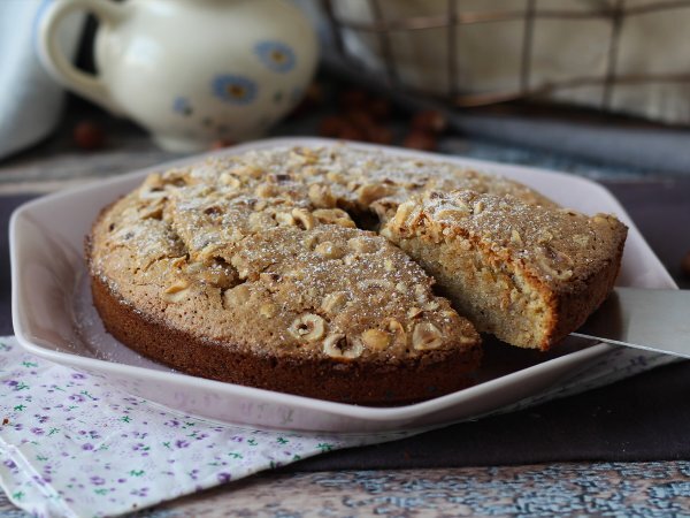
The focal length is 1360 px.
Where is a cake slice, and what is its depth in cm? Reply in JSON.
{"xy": [513, 260], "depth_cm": 53.4}
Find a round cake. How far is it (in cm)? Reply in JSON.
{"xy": [307, 271], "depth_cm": 54.1}
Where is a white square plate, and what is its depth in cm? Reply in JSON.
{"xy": [102, 355], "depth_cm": 57.4}
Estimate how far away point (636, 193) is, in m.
0.755
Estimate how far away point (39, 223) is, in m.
0.656
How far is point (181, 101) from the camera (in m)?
0.850
